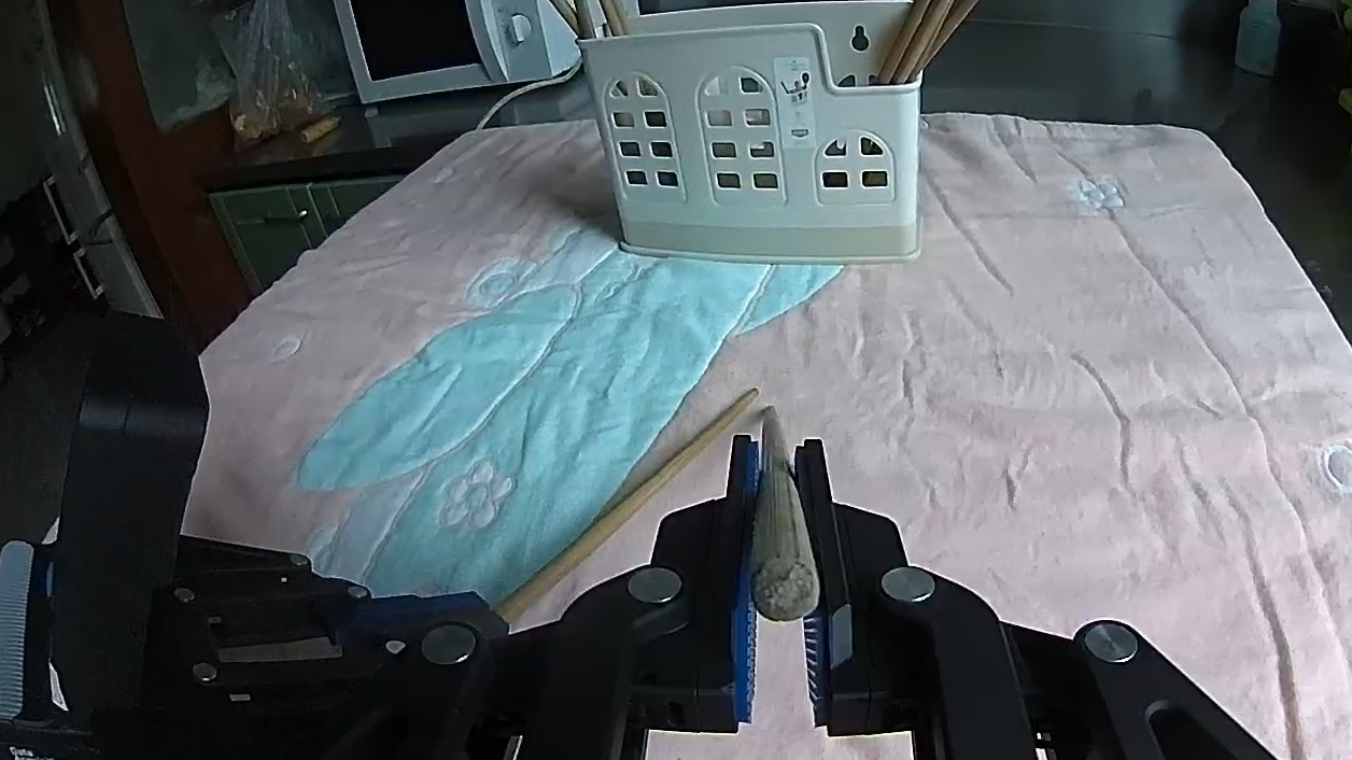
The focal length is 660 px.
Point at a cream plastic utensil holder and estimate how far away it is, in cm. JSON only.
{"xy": [748, 130], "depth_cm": 36.2}
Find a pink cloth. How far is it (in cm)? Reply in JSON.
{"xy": [1089, 403], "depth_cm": 27.9}
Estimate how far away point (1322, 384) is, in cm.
25.5
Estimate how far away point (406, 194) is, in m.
0.580
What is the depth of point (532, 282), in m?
0.415
